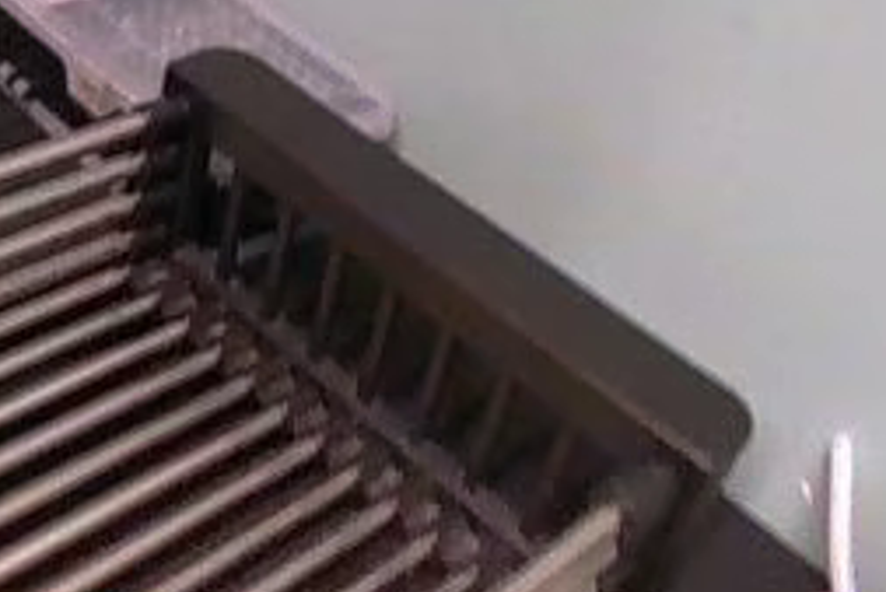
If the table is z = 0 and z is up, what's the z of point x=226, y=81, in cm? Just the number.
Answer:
8.8
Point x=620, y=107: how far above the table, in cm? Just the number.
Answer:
9.6
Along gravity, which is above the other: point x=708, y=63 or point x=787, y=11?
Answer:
point x=787, y=11
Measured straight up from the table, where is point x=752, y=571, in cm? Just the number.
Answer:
0.0
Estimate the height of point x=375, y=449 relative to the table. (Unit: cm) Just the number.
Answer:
1.6
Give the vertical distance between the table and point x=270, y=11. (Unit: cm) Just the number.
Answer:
4.8
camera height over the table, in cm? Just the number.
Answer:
31.4
